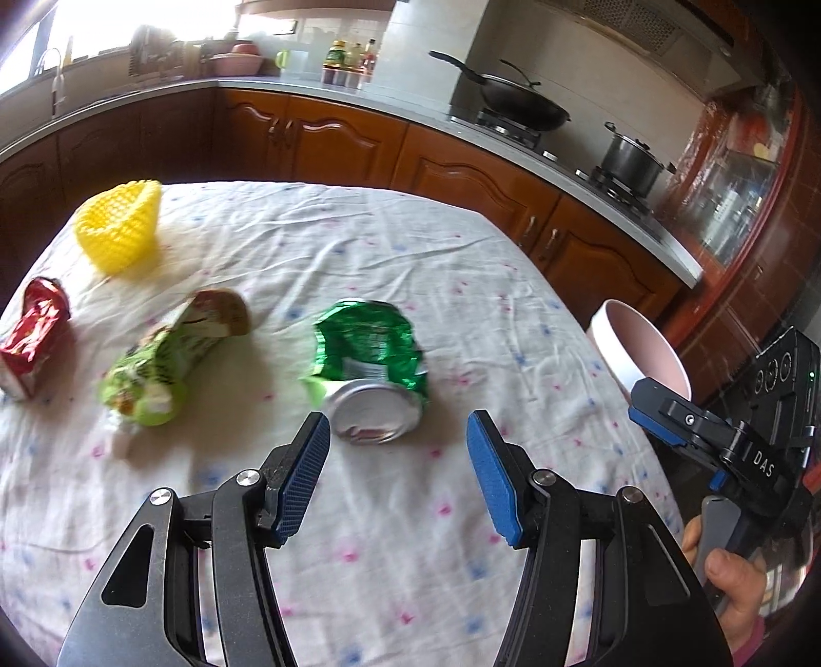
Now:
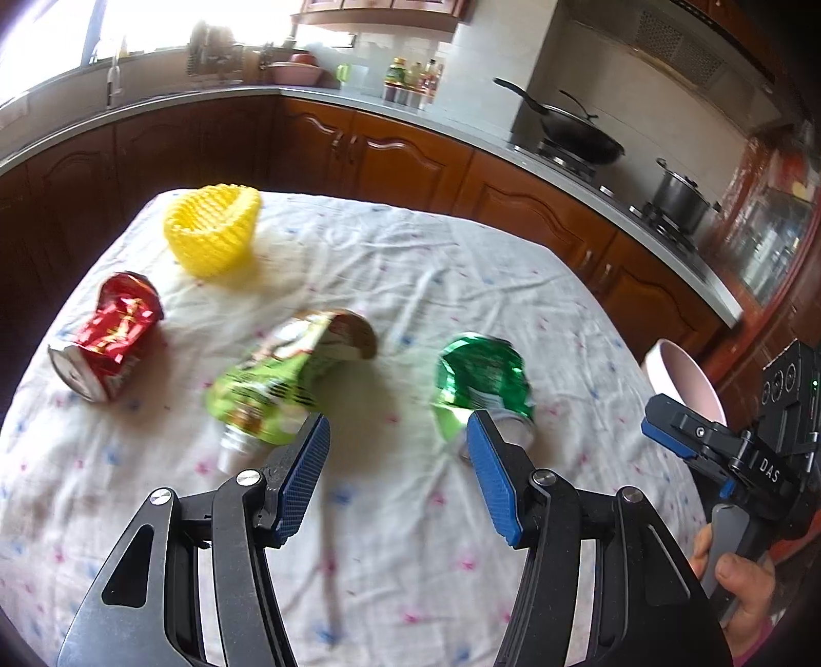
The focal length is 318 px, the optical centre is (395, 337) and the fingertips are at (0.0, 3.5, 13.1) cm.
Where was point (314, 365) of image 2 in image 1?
[189, 345]
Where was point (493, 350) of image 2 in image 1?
[375, 315]
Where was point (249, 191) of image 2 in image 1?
[150, 185]
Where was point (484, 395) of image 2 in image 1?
[365, 365]
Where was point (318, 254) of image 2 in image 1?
[219, 238]
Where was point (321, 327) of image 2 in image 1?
[183, 306]
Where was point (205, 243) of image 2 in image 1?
[105, 240]
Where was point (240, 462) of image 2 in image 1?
[120, 444]
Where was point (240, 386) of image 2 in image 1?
[119, 370]
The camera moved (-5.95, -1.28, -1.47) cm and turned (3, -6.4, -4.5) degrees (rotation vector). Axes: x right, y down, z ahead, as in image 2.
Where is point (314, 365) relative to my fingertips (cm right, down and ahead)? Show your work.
Match in image 1: (189, 345)
Lens distortion: too large to triangulate
Estimated depth ≈ 17.7 cm
Right of the camera = (x - centre x) * depth / focal length = (314 - 395) * 17.7 / 318 = -4.5 cm
Down from the camera = (y - centre y) * depth / focal length = (365 - 337) * 17.7 / 318 = 1.6 cm
From the fingertips = (right, down, depth) - fingertips = (-4.5, 1.6, 17.7) - (0.0, 3.5, 13.1) = (-4.5, -1.9, 4.6) cm
If I closed now, would that point be between the fingertips? no
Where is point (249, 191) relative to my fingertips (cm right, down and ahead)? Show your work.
Match in image 1: (150, 185)
Lens distortion: too large to triangulate
Estimated depth ≈ 26.1 cm
Right of the camera ≈ -14.2 cm
Down from the camera ≈ -14.2 cm
From the fingertips = (right, down, depth) - fingertips = (-14.2, -14.2, 26.1) - (0.0, 3.5, 13.1) = (-14.2, -17.7, 13.0) cm
If I closed now, would that point be between the fingertips? no
